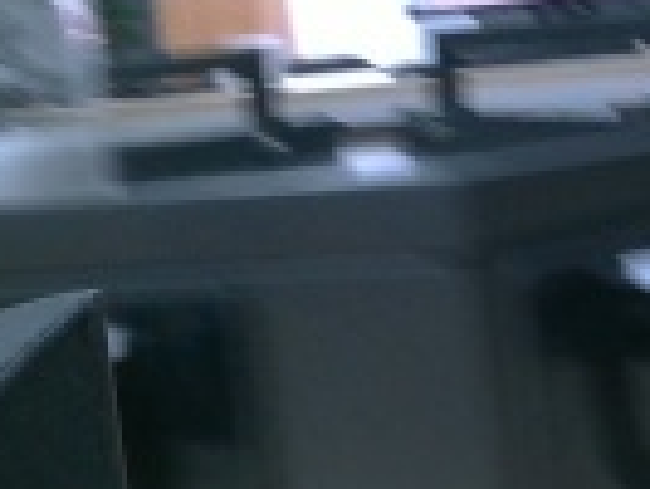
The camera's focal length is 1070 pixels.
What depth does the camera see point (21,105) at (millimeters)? 257 mm.
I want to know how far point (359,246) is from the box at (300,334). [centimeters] 2.1 cm.
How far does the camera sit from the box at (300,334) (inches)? 8.1 in.
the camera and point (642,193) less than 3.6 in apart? No.
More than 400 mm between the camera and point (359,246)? No.
